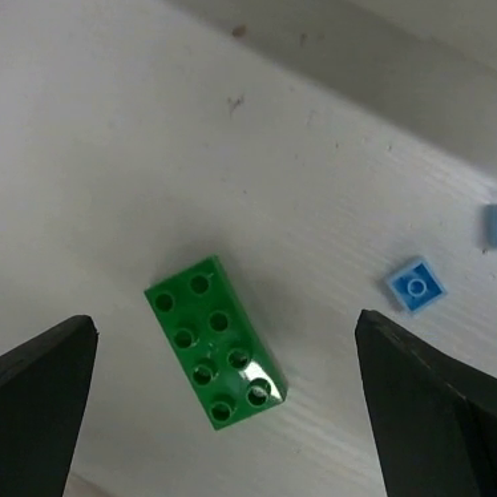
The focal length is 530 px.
**If you cut the photo vertically between the green lego brick at [235, 379] and the blue brick at [416, 286], would the blue brick at [416, 286] be on the right-hand piece?**
yes

**If a tool sweeps the blue brick at [416, 286] leftward in the camera image, does the blue brick at [416, 286] get closer to the green lego brick at [235, 379]?**
yes

